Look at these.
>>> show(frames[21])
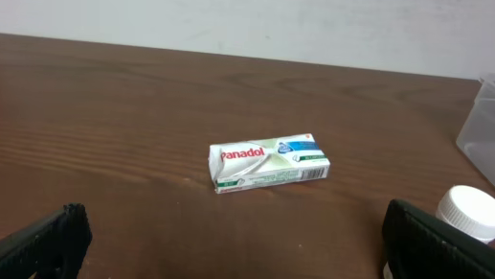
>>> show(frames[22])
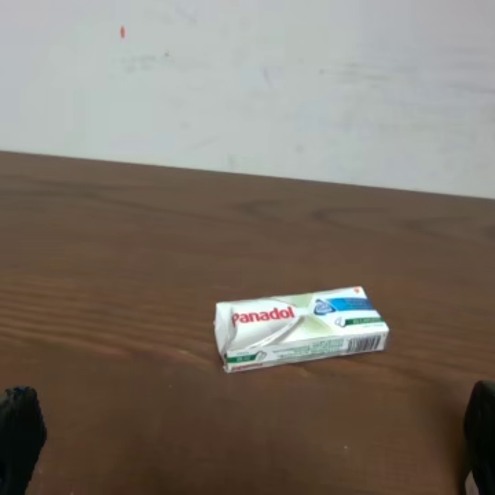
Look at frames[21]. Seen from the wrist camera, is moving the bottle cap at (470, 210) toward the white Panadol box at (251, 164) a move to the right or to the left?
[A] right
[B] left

B

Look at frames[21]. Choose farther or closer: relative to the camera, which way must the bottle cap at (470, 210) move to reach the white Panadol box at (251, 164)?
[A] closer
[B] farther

B

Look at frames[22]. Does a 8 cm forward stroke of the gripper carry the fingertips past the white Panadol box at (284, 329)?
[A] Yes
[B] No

B

